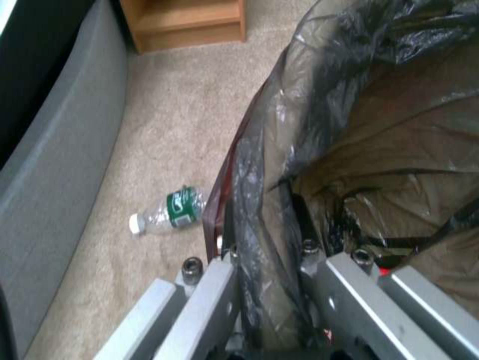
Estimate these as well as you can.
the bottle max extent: 18.5 cm.
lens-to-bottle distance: 54.3 cm.
